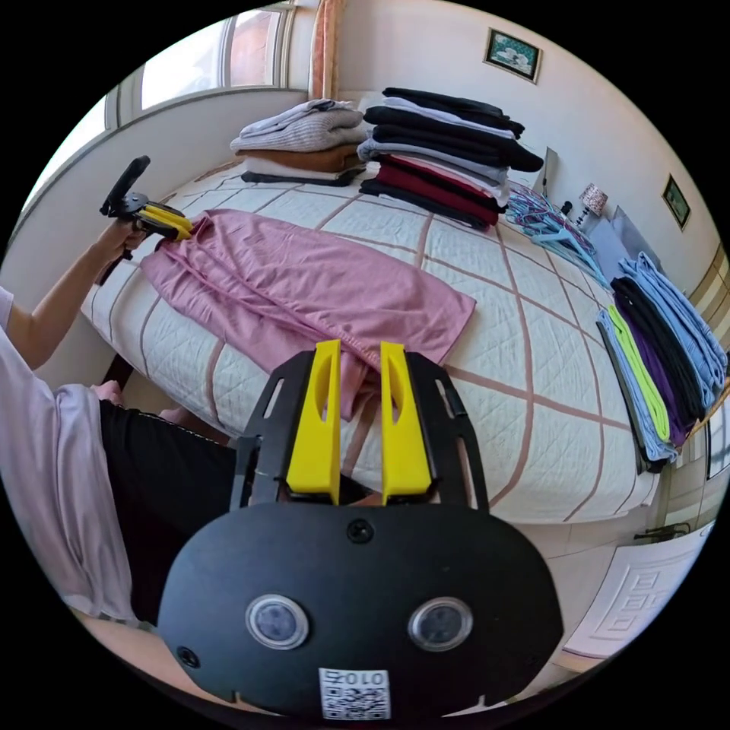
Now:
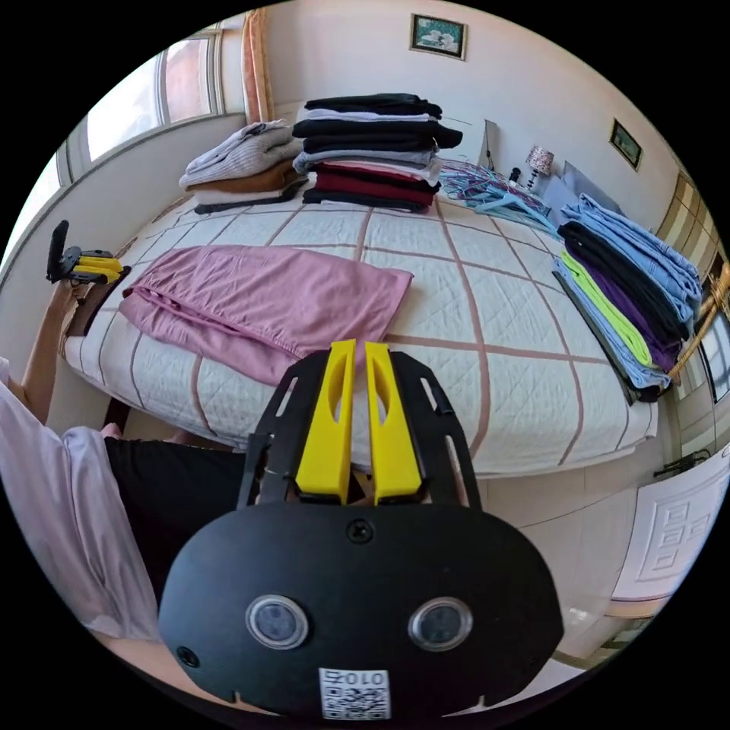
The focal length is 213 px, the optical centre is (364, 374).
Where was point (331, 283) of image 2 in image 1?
[389, 287]
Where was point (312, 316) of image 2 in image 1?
[365, 320]
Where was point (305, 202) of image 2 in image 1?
[362, 192]
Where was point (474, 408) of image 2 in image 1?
[512, 461]
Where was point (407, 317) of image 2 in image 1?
[464, 347]
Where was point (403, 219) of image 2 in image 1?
[463, 233]
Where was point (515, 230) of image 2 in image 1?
[567, 270]
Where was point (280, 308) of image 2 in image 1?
[330, 302]
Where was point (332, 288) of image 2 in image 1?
[390, 293]
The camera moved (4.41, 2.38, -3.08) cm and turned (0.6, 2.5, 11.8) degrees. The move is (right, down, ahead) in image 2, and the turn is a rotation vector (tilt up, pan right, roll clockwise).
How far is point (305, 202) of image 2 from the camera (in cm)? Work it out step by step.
Match in image 1: (362, 192)
Lens distortion: too large to triangulate
Depth ≈ 47.0 cm
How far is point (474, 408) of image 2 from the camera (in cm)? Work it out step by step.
Match in image 1: (512, 461)
Lens distortion: too large to triangulate
Depth ≈ 23.4 cm
